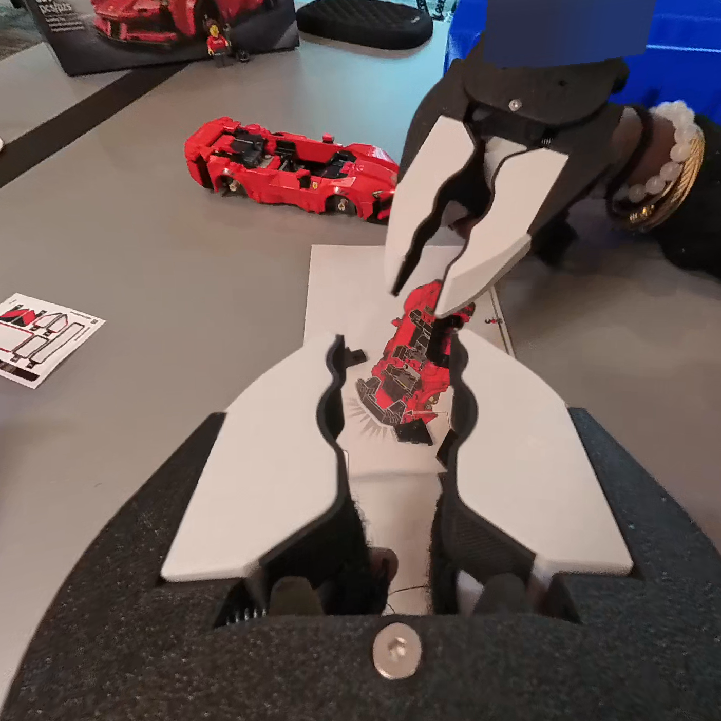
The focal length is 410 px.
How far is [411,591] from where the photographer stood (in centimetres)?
17.0

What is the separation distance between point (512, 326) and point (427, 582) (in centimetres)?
15.9

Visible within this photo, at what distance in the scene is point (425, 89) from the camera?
47.0 cm

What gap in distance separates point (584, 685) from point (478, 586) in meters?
0.123

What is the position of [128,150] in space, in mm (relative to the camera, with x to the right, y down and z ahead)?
(-202, -187, 392)

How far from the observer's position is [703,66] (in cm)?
26.1

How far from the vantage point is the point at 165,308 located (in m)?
0.274

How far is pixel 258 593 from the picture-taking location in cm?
6.5

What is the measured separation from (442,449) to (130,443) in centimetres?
15.6

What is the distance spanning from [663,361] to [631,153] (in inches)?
4.90

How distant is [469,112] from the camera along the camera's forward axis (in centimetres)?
20.6

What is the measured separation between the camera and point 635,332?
24.9 centimetres

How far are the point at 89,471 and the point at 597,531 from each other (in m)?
0.223

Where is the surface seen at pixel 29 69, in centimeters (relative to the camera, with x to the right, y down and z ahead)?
(-35.8, -31.9, 49.7)

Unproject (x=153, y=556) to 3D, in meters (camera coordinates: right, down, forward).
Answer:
(-0.032, 0.031, 0.068)

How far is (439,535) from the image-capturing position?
0.588 ft

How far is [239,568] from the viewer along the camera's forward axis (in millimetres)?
65
